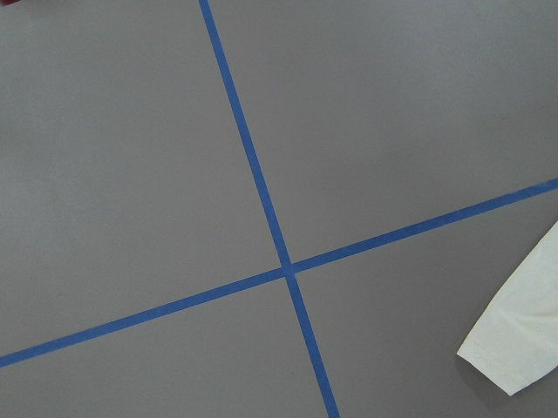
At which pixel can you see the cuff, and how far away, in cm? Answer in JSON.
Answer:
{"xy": [520, 340], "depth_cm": 36.2}

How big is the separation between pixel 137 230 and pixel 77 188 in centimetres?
8.1

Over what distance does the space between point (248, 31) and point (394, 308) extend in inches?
12.99

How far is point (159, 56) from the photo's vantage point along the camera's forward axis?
0.45 metres

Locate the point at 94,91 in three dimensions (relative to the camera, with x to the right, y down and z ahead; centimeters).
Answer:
(-20.3, -13.1, 44.4)

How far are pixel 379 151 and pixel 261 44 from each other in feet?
0.57

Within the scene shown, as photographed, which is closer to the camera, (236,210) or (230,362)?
(230,362)

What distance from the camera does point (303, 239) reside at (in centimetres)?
40.0

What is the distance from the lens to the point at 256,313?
1.277 feet

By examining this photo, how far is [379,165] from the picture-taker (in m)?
0.41

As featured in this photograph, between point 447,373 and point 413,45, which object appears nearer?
point 447,373

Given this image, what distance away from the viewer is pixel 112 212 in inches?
16.40

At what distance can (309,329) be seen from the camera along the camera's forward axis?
1.258ft

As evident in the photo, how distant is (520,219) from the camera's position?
39.1 cm

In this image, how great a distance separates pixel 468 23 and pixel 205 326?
1.375 feet

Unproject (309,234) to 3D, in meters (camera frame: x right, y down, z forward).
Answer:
(0.029, 0.023, 0.400)

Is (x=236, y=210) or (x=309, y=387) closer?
(x=309, y=387)

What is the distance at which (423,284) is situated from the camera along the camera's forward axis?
385 millimetres
